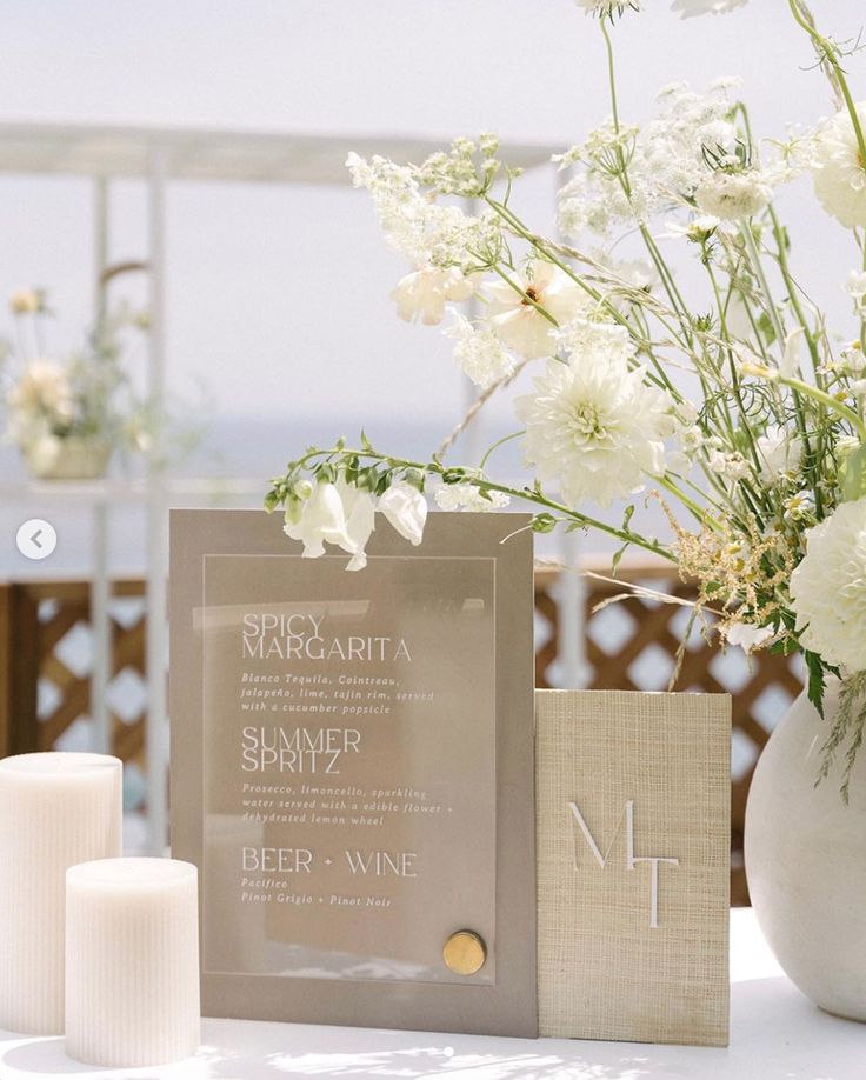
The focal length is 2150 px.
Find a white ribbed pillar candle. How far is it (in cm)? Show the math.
Location: (132, 962)
Edges: (130, 1066), (134, 859)
Apparent span = √((134 - 130)² + (1066 - 859)²) = 207 px
Real span ≈ 11.5 cm
Distance = focal length · real span / apparent span = 2150 · 11.5 / 207 = 119.4 cm
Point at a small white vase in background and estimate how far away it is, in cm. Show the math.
Location: (68, 458)
Edges: (25, 460), (111, 455)
Apparent span = √((111 - 25)² + (460 - 455)²) = 86 px
Real span ≈ 13.6 cm
Distance = focal length · real span / apparent span = 2150 · 13.6 / 86 = 340.0 cm
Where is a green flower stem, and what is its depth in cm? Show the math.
Location: (483, 486)
Edges: (313, 447), (673, 557)
Apparent span = √((673 - 313)² + (557 - 447)²) = 376 px
Real span ≈ 21.3 cm
Distance = focal length · real span / apparent span = 2150 · 21.3 / 376 = 121.8 cm
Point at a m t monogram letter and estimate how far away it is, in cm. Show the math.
Location: (628, 854)
Edges: (575, 802), (658, 926)
Apparent span = √((658 - 575)² + (926 - 802)²) = 149 px
Real span ≈ 8.7 cm
Distance = focal length · real span / apparent span = 2150 · 8.7 / 149 = 125.5 cm
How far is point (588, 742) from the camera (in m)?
1.268
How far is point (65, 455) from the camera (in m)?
3.391
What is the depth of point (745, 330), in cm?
131.8
